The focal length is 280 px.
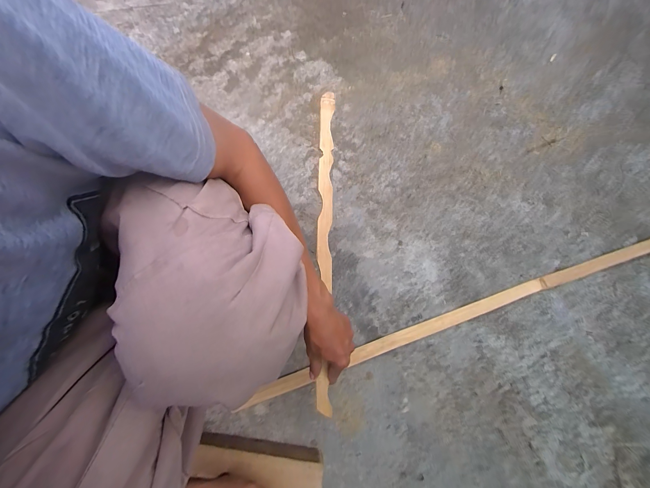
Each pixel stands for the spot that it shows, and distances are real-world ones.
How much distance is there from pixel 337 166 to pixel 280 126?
7.58 inches

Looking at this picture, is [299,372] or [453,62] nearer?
[299,372]

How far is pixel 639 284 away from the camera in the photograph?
0.657 metres

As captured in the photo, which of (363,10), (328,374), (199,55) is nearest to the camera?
(328,374)

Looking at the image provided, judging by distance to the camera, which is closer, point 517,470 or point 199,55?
point 517,470

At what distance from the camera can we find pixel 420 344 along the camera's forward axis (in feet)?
1.959

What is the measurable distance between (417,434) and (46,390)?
0.580 meters

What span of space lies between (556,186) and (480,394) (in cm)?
56.3

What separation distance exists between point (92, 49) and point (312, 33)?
0.872 metres

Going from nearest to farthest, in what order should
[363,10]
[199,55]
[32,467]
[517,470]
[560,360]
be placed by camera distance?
[32,467] → [517,470] → [560,360] → [199,55] → [363,10]

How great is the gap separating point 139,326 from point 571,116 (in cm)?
112.4

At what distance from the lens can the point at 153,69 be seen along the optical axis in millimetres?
196

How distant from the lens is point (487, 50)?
0.866m

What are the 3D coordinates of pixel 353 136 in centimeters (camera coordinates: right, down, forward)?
(7.8, -28.8, 74.4)

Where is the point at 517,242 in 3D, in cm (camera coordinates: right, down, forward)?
(47.2, -0.5, 67.8)

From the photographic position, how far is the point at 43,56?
0.413 feet

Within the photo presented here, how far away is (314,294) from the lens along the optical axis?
0.383 meters

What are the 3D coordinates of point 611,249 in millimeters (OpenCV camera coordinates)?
(701, 14, 679)

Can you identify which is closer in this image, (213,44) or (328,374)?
(328,374)

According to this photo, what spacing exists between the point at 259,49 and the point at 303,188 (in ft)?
1.542

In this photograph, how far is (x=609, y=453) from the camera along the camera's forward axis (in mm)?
542

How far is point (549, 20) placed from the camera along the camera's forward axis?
92.3 centimetres

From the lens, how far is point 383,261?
647 mm
